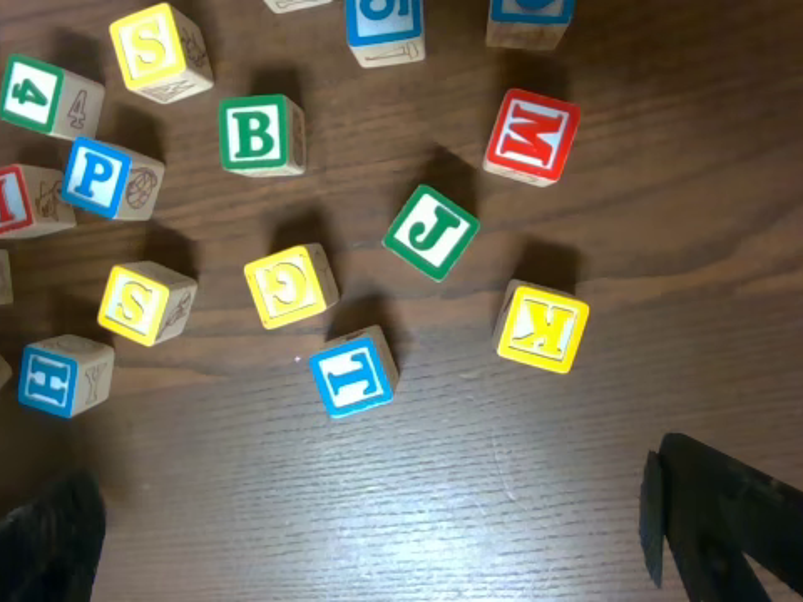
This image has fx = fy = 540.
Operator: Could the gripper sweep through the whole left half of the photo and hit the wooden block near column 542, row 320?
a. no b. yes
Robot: a
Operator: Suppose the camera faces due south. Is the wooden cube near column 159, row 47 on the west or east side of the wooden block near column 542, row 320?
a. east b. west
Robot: a
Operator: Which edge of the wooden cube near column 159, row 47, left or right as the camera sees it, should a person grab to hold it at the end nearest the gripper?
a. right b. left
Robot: a
